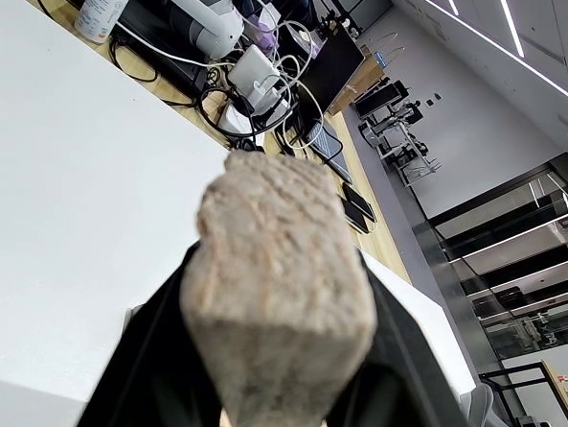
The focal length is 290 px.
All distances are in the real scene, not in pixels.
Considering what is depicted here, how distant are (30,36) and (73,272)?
27.2 cm

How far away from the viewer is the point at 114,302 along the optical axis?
0.229m

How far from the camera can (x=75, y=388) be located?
0.597 feet

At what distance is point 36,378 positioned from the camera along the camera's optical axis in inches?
6.72

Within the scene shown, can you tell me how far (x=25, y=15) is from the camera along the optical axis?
31.3 centimetres

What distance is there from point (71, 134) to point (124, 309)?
0.593ft

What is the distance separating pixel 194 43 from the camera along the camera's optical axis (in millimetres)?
516

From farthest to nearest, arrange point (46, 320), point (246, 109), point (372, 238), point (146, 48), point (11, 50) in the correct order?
point (372, 238), point (246, 109), point (146, 48), point (11, 50), point (46, 320)

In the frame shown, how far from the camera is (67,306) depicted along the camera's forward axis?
0.204 m

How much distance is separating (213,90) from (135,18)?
15.1 cm

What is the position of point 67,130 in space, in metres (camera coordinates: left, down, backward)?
(0.213, -0.081, -0.282)

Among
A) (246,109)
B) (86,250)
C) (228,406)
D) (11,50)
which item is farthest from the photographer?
(246,109)

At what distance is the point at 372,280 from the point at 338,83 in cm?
82.7

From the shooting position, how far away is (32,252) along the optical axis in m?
0.205

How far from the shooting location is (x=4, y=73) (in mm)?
261

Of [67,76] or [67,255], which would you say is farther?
[67,76]

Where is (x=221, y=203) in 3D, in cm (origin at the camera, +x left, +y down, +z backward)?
(1.4, -0.2, -6.3)

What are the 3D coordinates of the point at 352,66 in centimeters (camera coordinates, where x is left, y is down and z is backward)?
(-17.3, -37.3, -76.7)

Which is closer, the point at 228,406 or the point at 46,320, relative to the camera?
the point at 228,406

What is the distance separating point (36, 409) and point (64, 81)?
1.019ft

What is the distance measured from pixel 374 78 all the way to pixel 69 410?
1.453 m

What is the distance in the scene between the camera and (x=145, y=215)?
297 millimetres

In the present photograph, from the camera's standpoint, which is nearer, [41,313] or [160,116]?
[41,313]
